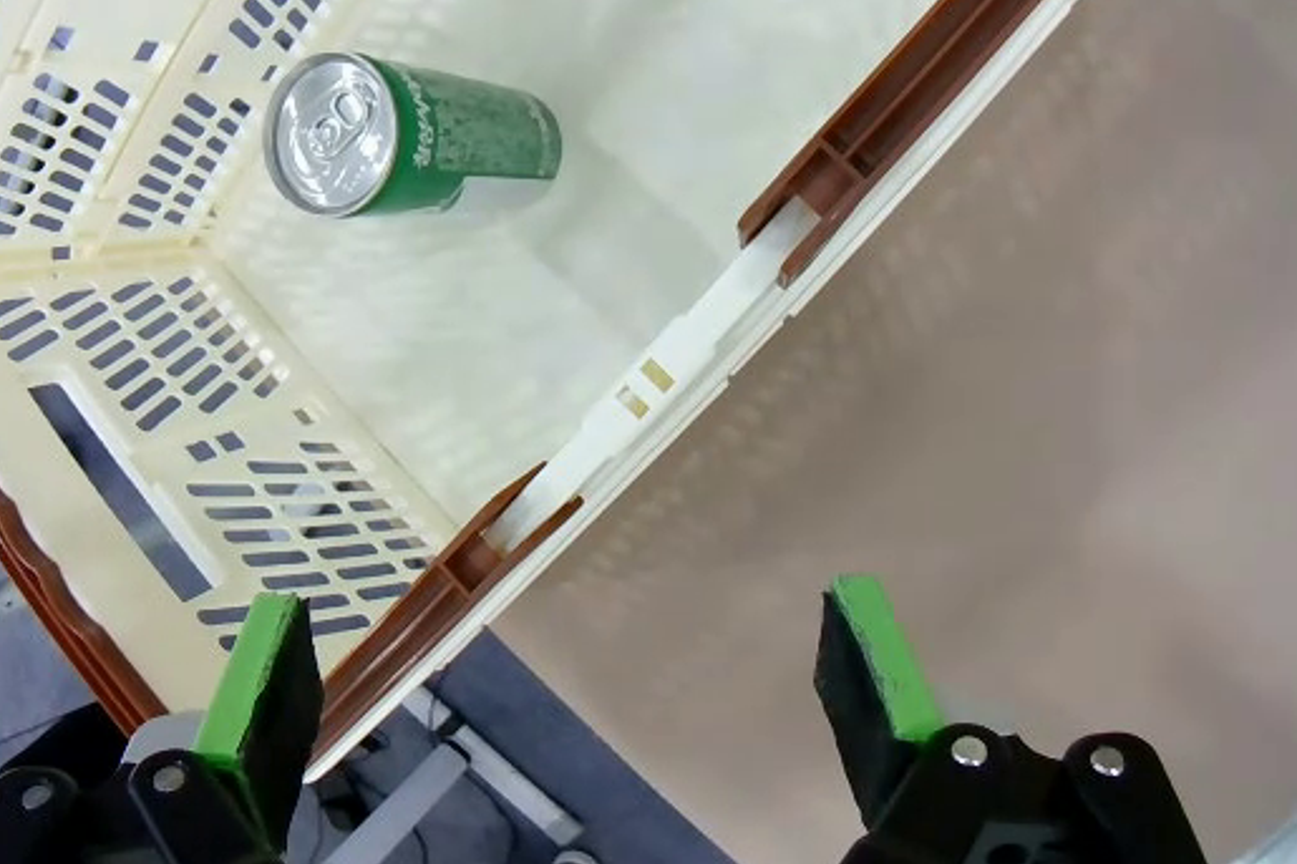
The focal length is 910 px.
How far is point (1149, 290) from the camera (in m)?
0.304
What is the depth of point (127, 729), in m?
0.241
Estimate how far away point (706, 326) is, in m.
0.170
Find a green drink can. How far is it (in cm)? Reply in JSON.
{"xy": [366, 137], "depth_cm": 26.5}
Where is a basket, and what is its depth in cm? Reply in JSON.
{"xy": [195, 396], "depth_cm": 36.8}
